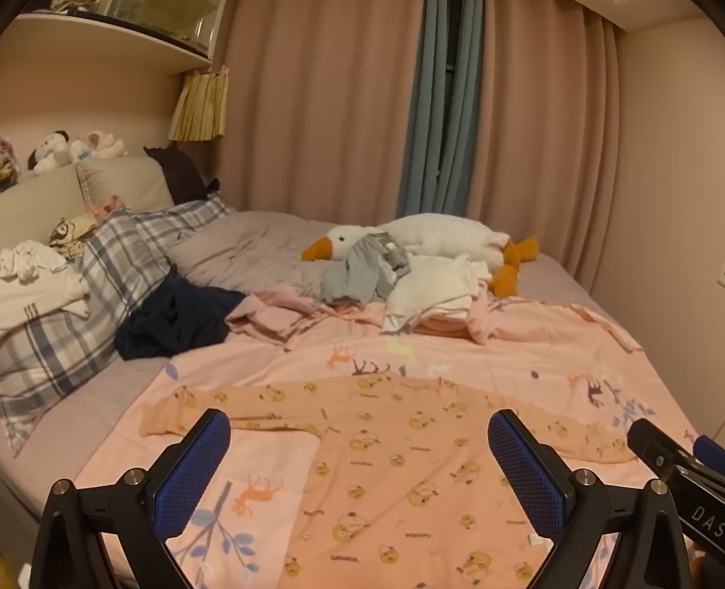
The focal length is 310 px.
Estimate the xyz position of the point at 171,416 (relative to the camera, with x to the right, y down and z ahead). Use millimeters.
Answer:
(-331, 203, 425)

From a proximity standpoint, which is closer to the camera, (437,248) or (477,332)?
(477,332)

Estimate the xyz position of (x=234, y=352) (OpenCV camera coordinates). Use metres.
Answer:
(-0.282, 0.123, 0.626)

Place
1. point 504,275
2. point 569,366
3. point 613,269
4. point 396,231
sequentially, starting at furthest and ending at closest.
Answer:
point 613,269 → point 396,231 → point 504,275 → point 569,366

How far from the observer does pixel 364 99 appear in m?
1.310

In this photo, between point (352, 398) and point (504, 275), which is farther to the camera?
point (504, 275)

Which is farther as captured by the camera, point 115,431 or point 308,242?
point 308,242

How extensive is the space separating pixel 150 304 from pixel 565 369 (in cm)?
106.1

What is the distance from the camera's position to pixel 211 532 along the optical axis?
0.860 ft

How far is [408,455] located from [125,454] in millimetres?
464

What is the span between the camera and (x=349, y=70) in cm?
124.8

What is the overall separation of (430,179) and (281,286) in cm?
100.3

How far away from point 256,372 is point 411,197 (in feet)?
3.940

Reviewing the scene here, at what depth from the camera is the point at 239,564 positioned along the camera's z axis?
0.232 meters

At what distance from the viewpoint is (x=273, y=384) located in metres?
0.554

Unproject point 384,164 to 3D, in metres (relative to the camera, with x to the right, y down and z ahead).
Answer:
(0.108, -0.653, 1.447)

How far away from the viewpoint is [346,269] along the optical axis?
906mm

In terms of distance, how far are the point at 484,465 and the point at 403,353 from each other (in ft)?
1.093

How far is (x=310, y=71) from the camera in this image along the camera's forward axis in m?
1.256

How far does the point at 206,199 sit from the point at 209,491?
1246 millimetres

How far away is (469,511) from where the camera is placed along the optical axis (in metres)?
0.329

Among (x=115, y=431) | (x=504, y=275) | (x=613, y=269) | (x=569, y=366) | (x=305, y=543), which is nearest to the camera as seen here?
(x=305, y=543)

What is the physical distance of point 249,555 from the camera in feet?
0.810
